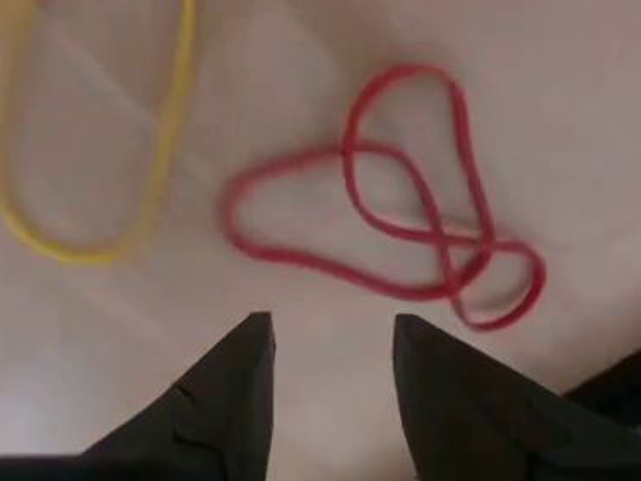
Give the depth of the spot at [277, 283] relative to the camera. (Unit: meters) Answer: 0.140 m.
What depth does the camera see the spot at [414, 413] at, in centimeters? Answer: 8.9 cm.
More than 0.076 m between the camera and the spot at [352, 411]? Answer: Yes.
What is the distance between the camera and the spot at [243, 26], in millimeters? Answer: 106 mm.
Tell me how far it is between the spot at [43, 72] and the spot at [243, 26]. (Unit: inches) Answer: 1.6 in.
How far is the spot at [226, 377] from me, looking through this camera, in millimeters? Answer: 75 mm.
